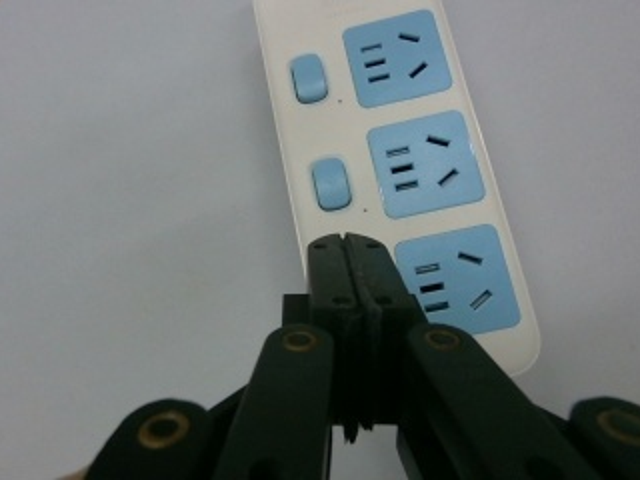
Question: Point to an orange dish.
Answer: no orange dish in view

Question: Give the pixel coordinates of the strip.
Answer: 415,171

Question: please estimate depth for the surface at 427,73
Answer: 6.2 inches

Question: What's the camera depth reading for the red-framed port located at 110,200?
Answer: not in view

